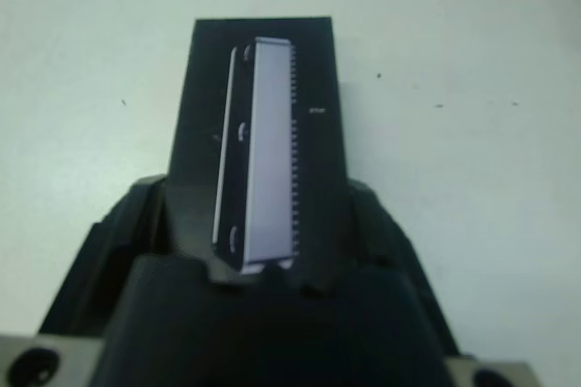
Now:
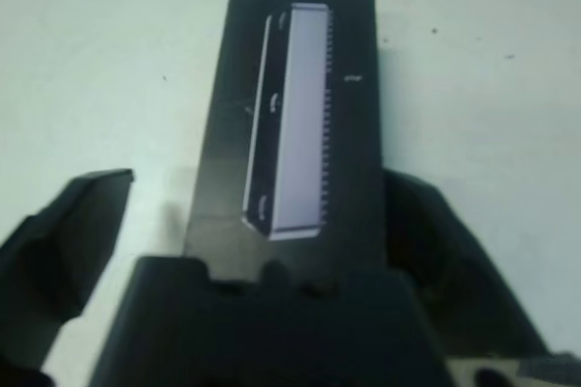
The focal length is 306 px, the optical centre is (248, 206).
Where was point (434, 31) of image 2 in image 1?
[378, 76]
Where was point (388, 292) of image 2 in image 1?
on the gripper
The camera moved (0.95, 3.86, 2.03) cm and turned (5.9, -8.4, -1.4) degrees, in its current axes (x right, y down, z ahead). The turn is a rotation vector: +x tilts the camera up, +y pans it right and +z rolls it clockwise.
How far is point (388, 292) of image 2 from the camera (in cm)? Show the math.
In image 1: it moves with the camera, so can't triangulate
Depth ≈ 5.6 cm
